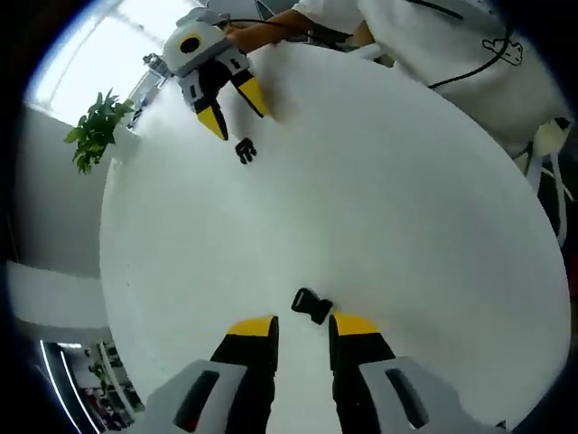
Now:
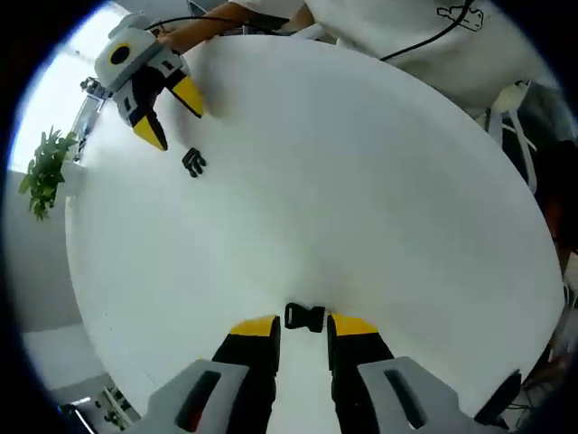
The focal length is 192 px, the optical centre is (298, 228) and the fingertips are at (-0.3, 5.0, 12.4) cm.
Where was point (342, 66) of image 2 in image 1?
[394, 88]
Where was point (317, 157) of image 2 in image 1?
[356, 167]
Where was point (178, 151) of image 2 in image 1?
[233, 139]
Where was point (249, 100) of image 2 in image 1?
[307, 109]
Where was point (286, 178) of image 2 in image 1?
[325, 181]
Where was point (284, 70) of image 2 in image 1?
[342, 86]
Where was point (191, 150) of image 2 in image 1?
[244, 139]
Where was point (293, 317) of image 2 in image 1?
[301, 302]
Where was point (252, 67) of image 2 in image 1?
[314, 79]
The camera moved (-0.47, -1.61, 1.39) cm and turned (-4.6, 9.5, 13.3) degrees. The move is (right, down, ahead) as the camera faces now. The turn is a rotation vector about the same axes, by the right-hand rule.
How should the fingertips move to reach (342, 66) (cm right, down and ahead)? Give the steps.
Match in image 1: (394, 88)
Lens distortion: too large to triangulate
Depth by eye ≈ 13.8 cm
Right of the camera ≈ 4.5 cm
Down from the camera ≈ -16.3 cm
Offset = (right, down, depth) − fingertips = (4.5, -16.3, 13.8) − (-0.3, 5.0, 12.4) = (4.8, -21.3, 1.4) cm
Between the fingers? no
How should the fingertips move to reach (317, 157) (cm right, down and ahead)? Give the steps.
Match in image 1: (356, 167)
Lens distortion: too large to triangulate
Depth by eye ≈ 14.0 cm
Right of the camera ≈ 1.5 cm
Down from the camera ≈ -5.4 cm
Offset = (right, down, depth) − fingertips = (1.5, -5.4, 14.0) − (-0.3, 5.0, 12.4) = (1.8, -10.4, 1.6) cm
Between the fingers? no
